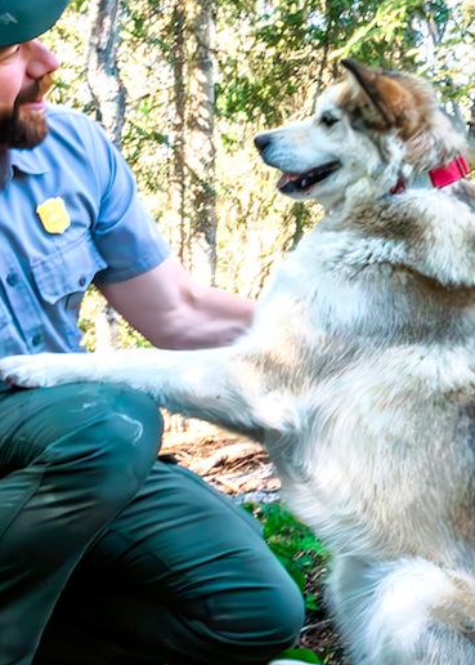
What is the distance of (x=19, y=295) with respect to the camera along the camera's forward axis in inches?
134

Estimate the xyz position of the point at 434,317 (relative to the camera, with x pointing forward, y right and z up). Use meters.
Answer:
(3.25, 0.58, 0.04)

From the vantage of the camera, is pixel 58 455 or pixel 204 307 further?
pixel 204 307

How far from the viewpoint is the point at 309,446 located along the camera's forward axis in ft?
10.6

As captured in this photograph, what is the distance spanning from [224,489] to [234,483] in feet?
0.24

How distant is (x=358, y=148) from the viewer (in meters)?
3.45

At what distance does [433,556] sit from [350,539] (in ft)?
0.80

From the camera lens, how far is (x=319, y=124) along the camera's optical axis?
3581 mm

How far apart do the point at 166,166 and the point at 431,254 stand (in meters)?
10.3

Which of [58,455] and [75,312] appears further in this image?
[75,312]

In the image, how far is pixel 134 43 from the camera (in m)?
12.8

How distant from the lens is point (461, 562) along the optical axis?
2.96 m

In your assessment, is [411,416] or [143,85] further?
[143,85]

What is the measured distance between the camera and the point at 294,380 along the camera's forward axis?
3234mm

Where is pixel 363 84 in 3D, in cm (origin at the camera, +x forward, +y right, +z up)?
(333, 38, 76)

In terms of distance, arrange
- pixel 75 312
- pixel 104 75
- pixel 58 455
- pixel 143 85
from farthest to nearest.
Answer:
pixel 143 85
pixel 104 75
pixel 75 312
pixel 58 455

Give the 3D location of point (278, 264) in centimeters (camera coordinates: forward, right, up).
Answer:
(346, 13, 21)

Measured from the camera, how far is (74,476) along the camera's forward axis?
2917mm

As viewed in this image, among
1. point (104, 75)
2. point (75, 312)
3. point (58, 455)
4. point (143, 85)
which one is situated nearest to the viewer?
point (58, 455)

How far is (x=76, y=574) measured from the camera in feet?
11.2

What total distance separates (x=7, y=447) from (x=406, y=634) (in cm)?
116

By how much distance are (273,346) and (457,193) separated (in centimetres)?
74

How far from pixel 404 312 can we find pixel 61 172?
46.9 inches
